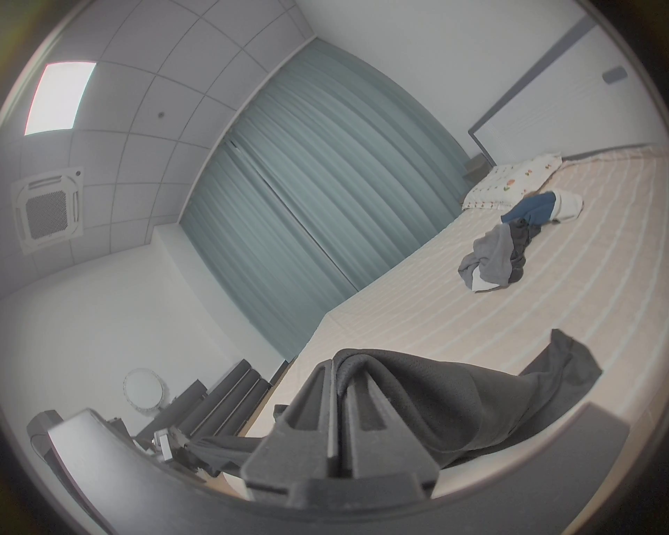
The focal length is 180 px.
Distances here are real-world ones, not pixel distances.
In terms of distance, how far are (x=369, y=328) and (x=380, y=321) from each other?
6.7cm

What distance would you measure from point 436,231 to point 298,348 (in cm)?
223.0

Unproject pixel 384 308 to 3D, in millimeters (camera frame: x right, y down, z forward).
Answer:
(263, 211, 900)

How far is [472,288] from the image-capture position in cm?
48.0

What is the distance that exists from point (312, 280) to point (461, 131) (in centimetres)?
205.4

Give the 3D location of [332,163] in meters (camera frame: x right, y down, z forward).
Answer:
(-0.015, -1.016, 1.611)

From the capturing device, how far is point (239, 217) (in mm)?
2056

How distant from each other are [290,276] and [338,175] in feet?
3.994

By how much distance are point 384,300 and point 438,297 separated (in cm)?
39.2

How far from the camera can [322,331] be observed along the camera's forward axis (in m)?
1.297

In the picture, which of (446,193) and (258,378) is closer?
(446,193)

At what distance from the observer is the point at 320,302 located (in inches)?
81.24

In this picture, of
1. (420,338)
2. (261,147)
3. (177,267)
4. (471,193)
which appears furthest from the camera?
(177,267)

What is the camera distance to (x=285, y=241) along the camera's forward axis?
197.2cm

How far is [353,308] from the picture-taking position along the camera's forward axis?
126.6 centimetres

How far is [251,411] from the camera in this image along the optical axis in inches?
66.12

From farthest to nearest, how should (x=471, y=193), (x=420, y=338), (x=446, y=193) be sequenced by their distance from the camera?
1. (x=446, y=193)
2. (x=471, y=193)
3. (x=420, y=338)

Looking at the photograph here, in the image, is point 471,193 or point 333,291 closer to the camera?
point 471,193

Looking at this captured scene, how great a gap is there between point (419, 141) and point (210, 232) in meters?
2.785

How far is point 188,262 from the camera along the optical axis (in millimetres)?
2228

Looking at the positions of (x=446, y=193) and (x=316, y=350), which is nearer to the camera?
(x=316, y=350)

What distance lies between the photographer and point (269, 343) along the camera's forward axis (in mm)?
2505

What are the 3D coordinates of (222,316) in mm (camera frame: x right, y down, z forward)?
(-1548, 685, 2235)
